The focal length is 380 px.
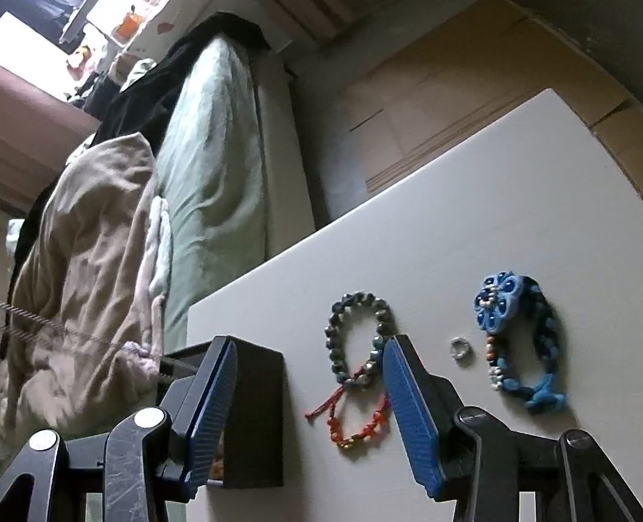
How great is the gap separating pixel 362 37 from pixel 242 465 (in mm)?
1478

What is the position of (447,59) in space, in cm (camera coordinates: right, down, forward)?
(37.8, -58.9, 94.6)

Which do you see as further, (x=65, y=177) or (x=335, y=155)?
(x=335, y=155)

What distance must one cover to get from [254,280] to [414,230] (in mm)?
173

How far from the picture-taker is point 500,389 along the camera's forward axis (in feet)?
0.594

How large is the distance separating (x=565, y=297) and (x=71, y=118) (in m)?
2.009

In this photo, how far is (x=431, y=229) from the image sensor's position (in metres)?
0.262

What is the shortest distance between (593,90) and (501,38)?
0.353m

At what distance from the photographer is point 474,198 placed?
24.6 cm

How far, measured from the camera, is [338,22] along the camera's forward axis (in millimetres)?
1303

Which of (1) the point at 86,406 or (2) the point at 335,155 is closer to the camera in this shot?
(1) the point at 86,406

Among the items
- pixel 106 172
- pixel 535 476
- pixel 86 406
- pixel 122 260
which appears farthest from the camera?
pixel 106 172

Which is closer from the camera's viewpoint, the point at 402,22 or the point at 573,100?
the point at 573,100

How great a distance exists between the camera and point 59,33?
1381mm

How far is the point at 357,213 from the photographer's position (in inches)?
12.43

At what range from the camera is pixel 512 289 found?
0.192 m

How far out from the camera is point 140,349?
0.440 metres

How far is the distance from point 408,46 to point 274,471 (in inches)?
49.31

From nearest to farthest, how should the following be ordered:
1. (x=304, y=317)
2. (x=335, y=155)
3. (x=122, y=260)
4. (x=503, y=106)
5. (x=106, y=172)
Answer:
(x=304, y=317) < (x=122, y=260) < (x=106, y=172) < (x=503, y=106) < (x=335, y=155)

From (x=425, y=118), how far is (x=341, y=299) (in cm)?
79.9

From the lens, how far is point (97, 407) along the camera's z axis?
0.416 meters

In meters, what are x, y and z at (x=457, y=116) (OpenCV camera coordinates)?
(0.347, -0.362, 0.854)

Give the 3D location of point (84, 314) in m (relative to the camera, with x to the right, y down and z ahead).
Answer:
(-0.377, 0.089, 0.509)
